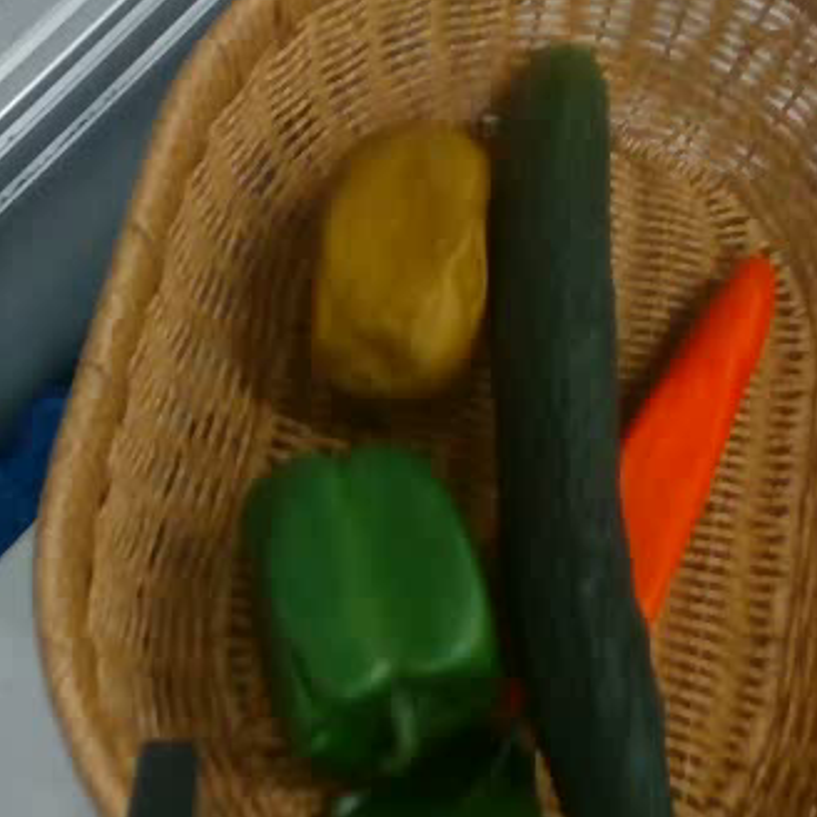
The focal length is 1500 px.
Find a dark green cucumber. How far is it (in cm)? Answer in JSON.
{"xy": [579, 643], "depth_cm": 38.0}
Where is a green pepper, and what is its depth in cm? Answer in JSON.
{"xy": [379, 641], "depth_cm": 38.8}
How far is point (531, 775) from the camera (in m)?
0.411
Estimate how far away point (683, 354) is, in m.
0.471
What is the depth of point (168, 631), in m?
0.445
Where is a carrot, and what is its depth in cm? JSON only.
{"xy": [678, 432], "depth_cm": 45.2}
